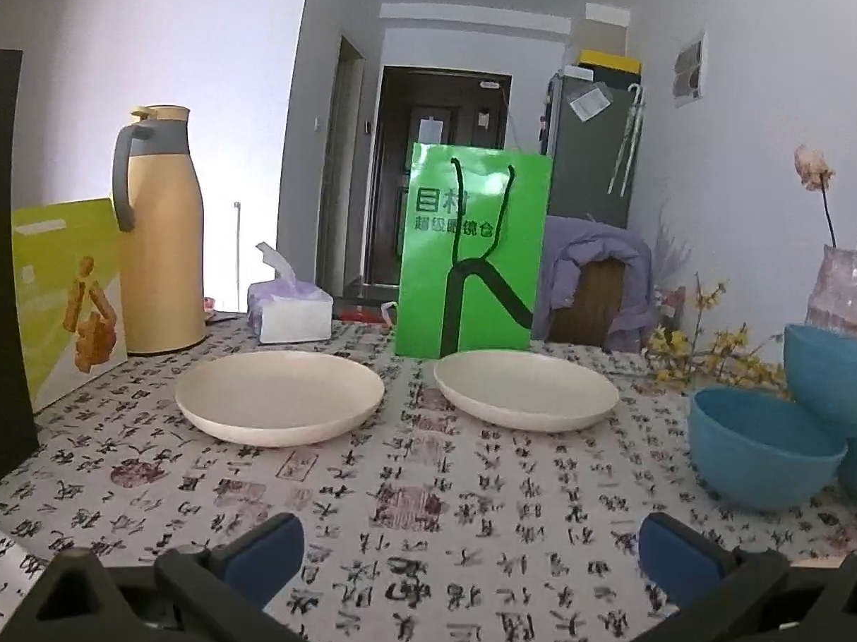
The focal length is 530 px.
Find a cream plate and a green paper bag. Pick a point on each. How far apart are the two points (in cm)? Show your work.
Cream plate: pixel (264, 396), depth ≈ 53.5 cm
Green paper bag: pixel (471, 253), depth ≈ 67.8 cm
Offset in the image plane ≈ 28.9 cm
Depth offset = 67.8 - 53.5 = 14.3 cm
Total distance = √(offset in the image plane² + depth offset²) = √(28.9² + 14.3²) = 32.2 cm
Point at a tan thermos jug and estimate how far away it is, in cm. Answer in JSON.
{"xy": [158, 202], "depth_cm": 55.5}
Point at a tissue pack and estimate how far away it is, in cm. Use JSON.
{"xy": [287, 310], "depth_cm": 69.8}
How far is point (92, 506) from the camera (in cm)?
30.9
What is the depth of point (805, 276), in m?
1.35
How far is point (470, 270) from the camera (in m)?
0.69
